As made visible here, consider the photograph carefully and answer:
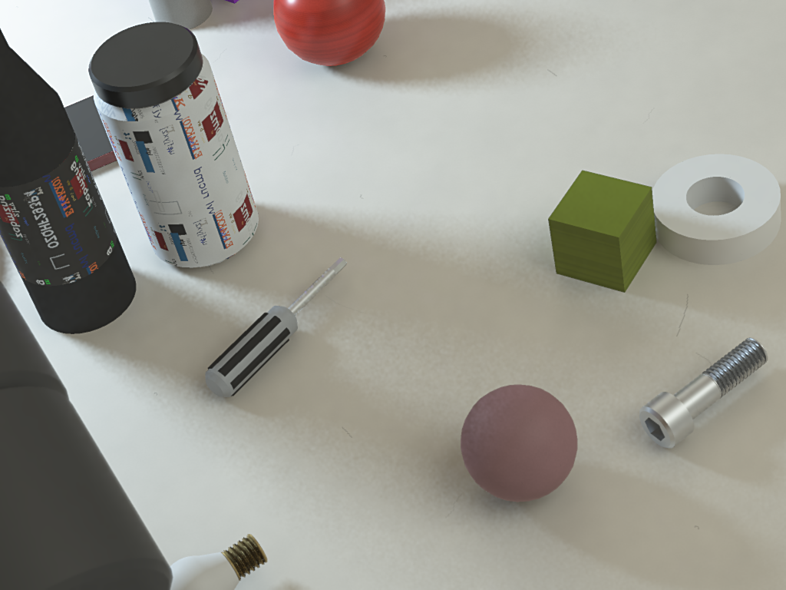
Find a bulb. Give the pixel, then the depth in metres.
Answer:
[218,567], 0.754 metres

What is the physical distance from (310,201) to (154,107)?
0.468 feet

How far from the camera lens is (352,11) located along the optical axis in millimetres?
1017

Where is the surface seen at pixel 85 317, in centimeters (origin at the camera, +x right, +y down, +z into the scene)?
(-17.7, 1.3, 91.6)

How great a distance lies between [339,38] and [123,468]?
0.33 meters

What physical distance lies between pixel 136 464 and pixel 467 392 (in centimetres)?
18.0

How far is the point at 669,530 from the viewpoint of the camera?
0.76 m

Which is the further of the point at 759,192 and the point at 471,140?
the point at 471,140

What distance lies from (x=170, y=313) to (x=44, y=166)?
125 mm

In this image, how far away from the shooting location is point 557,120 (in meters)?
0.98

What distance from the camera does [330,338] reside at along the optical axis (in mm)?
885

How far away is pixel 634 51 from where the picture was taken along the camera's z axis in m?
1.02

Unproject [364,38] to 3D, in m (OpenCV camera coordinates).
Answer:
(-0.018, -0.166, 1.032)

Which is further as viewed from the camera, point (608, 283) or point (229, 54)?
point (229, 54)

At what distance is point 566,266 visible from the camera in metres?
0.88

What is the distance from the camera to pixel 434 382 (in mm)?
848

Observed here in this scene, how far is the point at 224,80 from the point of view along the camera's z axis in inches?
42.28

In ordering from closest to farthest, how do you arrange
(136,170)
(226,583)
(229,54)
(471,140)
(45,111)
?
(226,583)
(45,111)
(136,170)
(471,140)
(229,54)
